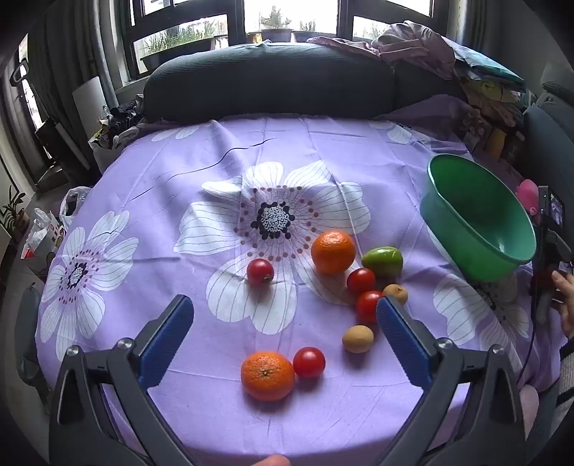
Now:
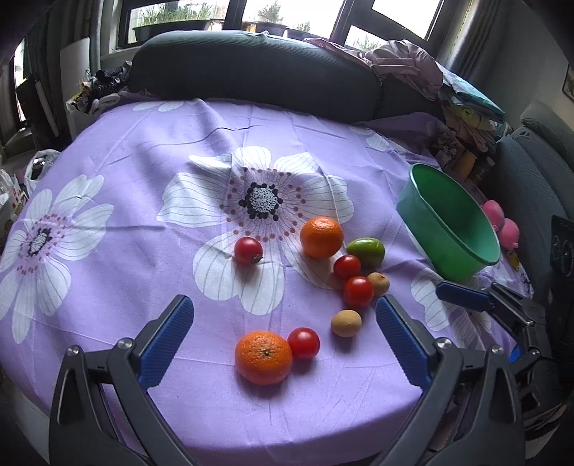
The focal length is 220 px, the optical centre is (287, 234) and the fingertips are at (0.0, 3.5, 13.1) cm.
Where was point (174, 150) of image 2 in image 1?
[190, 178]
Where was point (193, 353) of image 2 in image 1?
[204, 370]
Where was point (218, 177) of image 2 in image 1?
[230, 201]
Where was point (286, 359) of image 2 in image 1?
[285, 379]
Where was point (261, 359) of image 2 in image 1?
[259, 379]
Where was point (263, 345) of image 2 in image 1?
[262, 366]
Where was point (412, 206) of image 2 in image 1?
[432, 204]
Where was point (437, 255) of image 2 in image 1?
[461, 258]
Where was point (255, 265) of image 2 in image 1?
[268, 285]
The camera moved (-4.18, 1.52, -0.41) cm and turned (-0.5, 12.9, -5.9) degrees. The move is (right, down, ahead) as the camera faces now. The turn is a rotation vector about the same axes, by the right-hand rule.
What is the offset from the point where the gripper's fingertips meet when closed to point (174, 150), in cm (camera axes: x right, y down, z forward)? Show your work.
In image 1: (190, 178)
Lens distortion: too large to triangulate
Estimated depth ≈ 27.2 cm
Right of the camera ≈ -16.5 cm
Down from the camera ≈ -12.2 cm
Offset = (right, down, depth) - fingertips = (-16.5, -12.2, 27.2) - (0.0, 3.5, 13.1) = (-16.5, -15.7, 14.1) cm
Would the fingertips close on that exact spot? no
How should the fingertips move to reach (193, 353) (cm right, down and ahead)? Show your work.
In image 1: (204, 370)
Lens distortion: too large to triangulate
Estimated depth ≈ 13.5 cm
Right of the camera ≈ -7.0 cm
Down from the camera ≈ 8.8 cm
Offset = (right, down, depth) - fingertips = (-7.0, 8.8, 13.5) - (0.0, 3.5, 13.1) = (-7.0, 5.3, 0.4) cm
Would the fingertips close on that exact spot? no
